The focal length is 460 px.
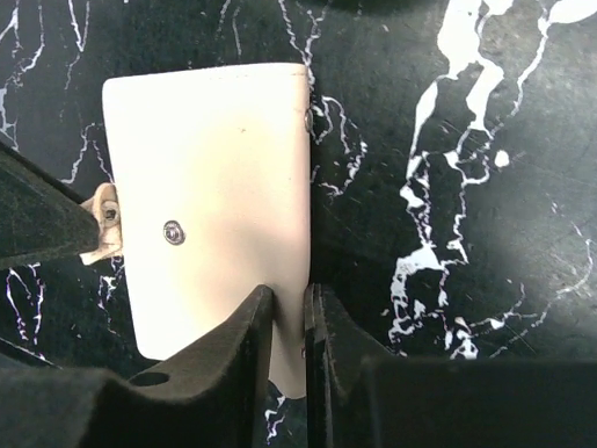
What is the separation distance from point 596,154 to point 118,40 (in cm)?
15.9

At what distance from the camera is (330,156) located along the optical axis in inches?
5.83

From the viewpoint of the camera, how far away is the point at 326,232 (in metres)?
0.154

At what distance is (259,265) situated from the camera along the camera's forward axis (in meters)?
0.147

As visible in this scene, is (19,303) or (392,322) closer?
(392,322)

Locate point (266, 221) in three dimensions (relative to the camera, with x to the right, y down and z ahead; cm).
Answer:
(-1.0, -0.1, 14.2)

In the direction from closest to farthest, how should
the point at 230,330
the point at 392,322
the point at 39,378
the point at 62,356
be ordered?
the point at 39,378 < the point at 230,330 < the point at 392,322 < the point at 62,356

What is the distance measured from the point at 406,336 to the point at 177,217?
8.7 centimetres

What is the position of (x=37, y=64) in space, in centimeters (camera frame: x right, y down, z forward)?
(-10.1, -6.1, 18.1)

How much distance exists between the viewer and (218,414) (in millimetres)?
55

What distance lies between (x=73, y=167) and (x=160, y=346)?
79mm

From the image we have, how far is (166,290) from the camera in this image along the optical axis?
0.545 feet

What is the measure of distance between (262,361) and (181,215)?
6.5cm

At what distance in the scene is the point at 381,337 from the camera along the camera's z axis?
0.155 meters

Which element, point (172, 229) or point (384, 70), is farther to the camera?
point (172, 229)

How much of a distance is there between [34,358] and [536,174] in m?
0.232

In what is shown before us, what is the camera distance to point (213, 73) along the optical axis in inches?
5.43

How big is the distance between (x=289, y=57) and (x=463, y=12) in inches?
2.08

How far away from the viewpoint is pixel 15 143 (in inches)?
7.61

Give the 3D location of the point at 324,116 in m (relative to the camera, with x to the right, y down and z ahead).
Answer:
(0.008, -0.034, 0.146)

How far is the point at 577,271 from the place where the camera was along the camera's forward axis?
0.129m

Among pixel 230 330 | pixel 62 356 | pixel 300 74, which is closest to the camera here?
pixel 230 330
